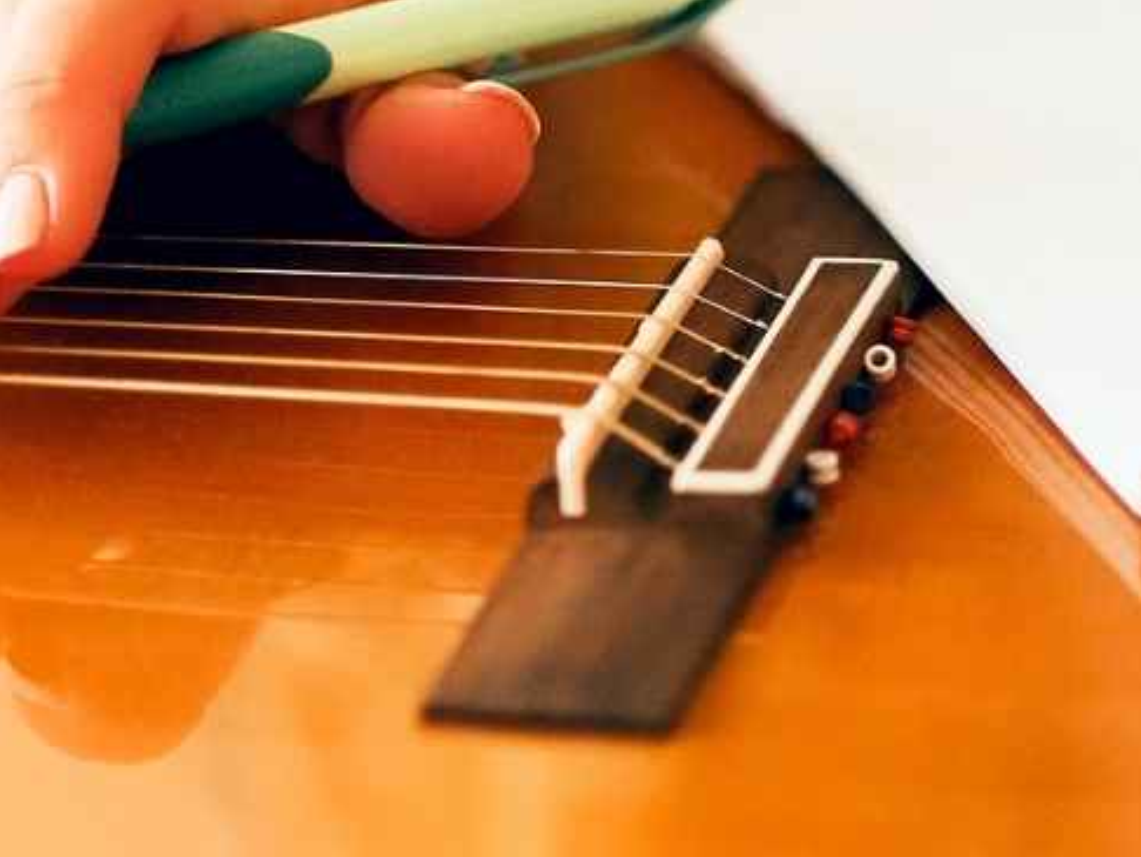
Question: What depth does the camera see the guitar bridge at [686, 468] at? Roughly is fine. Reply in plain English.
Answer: The depth of the guitar bridge at [686, 468] is 101 cm.

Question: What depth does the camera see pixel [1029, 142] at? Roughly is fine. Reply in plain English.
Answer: The depth of pixel [1029, 142] is 115 cm.

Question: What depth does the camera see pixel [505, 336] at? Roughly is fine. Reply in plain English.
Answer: The depth of pixel [505, 336] is 107 cm.

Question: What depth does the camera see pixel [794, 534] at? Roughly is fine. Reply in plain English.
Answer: The depth of pixel [794, 534] is 101 cm.

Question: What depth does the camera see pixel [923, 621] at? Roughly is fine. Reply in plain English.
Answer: The depth of pixel [923, 621] is 98 cm.

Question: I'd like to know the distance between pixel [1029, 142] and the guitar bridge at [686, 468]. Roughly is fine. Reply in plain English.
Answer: The estimated distance from the guitar bridge at [686, 468] to pixel [1029, 142] is 17 cm.

